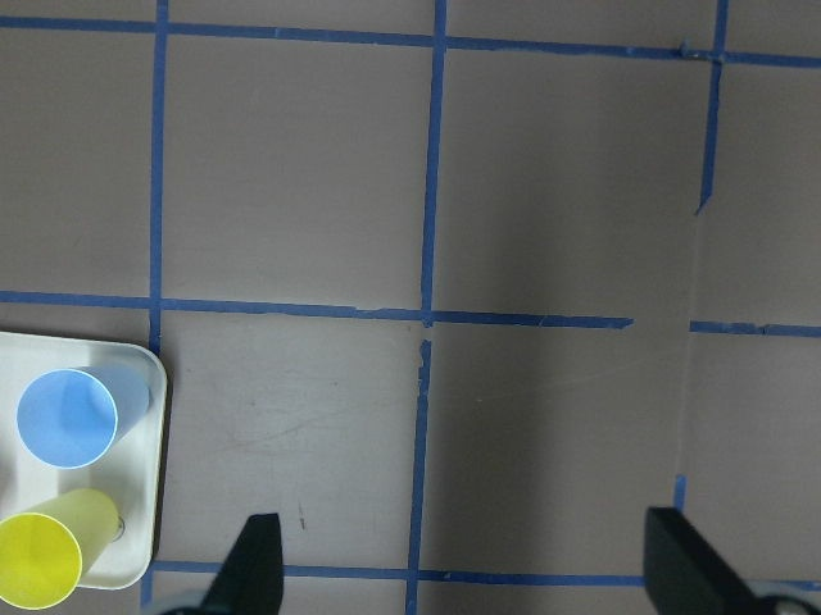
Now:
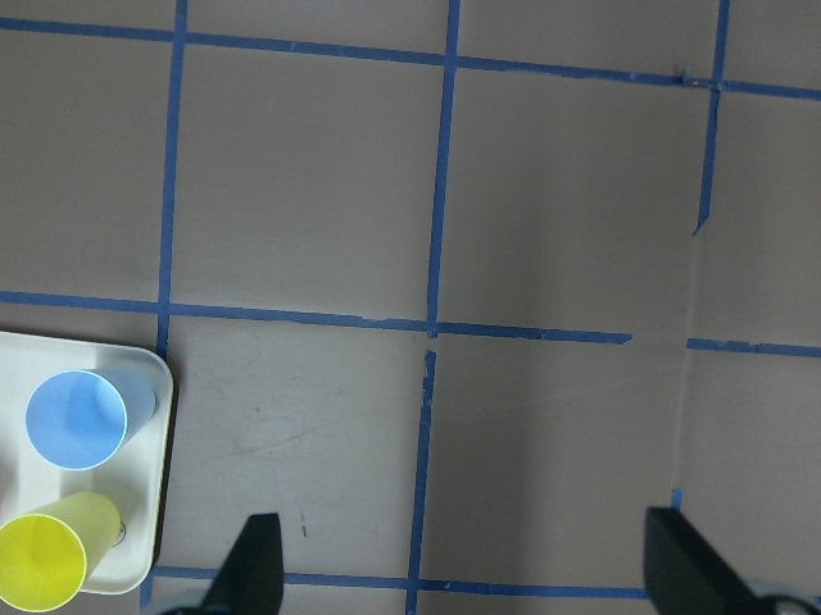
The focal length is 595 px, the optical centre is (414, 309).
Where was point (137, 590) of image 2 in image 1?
[137, 584]
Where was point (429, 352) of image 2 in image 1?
[424, 342]
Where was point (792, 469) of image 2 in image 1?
[801, 453]
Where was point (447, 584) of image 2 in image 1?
[447, 574]
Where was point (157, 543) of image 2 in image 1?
[155, 538]
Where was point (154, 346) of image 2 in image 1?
[147, 342]
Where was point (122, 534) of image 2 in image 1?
[121, 530]
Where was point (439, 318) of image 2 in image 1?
[434, 307]
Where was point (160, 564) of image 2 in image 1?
[160, 558]
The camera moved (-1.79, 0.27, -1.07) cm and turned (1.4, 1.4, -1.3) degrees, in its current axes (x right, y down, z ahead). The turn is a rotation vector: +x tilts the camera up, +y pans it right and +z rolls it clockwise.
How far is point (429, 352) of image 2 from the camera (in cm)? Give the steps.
In image 1: (424, 342)
Lens distortion: small
Corrected for the turn = (424, 342) rotated by (-1.4, -1.4, 1.3) degrees = (409, 357)
Parallax in x = 409 - 429 = -20 px
Pixels from centre = 409 - 414 = -5 px
Depth = (focal length * move right - pixels from centre * move ahead) / parallax = (595 * (-1.79) - (-5) * (-1.07)) / (-20) = (-1065.05 - 5.35) / (-20) = -1070.4 / (-20) = 53.5 cm
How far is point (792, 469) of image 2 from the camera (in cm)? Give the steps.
In image 1: (801, 453)
Lens distortion: small
Corrected for the turn = (801, 453) rotated by (-1.4, -1.4, 1.3) degrees = (780, 475)
Parallax in x = 780 - 792 = -12 px
Pixels from centre = 780 - 414 = 366 px
Depth = (focal length * move right - pixels from centre * move ahead) / parallax = (595 * (-1.79) - 366 * (-1.07)) / (-12) = (-1065.05 - (-391.62)) / (-12) = -673.43 / (-12) = 56.1 cm
